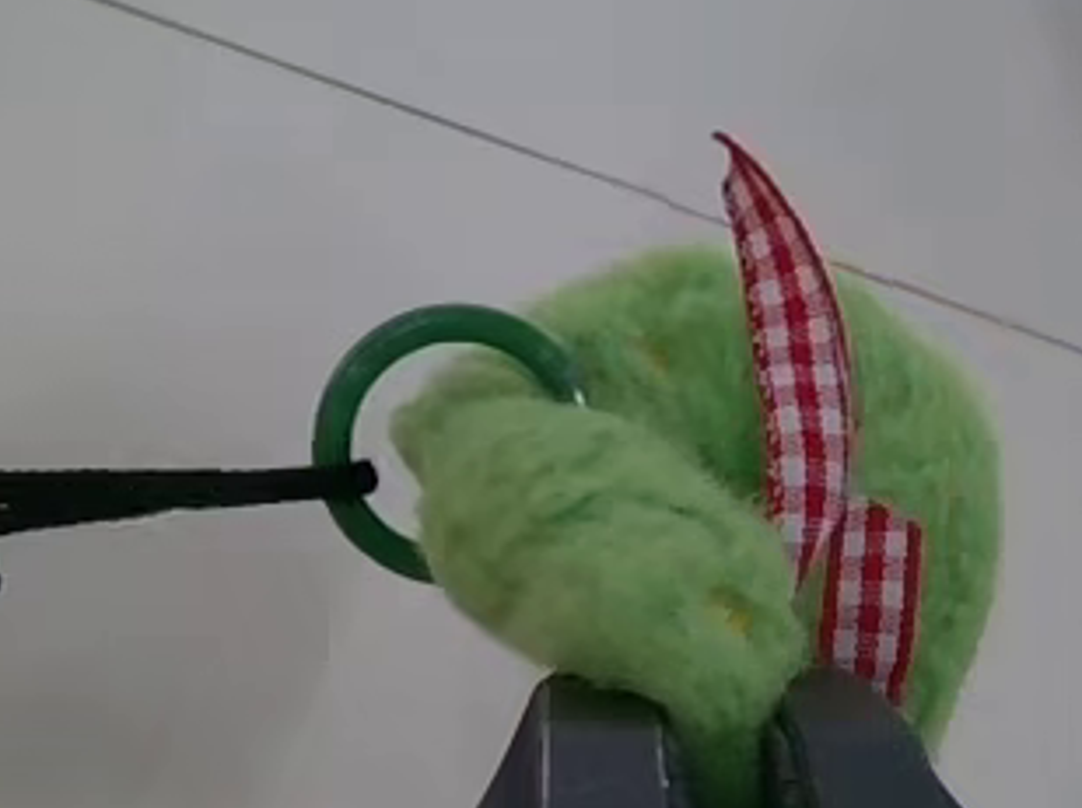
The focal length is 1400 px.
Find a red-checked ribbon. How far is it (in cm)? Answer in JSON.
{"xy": [863, 547], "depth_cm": 10.4}
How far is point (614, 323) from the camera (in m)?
0.115
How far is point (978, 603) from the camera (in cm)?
11.5
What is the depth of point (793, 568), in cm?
9.7
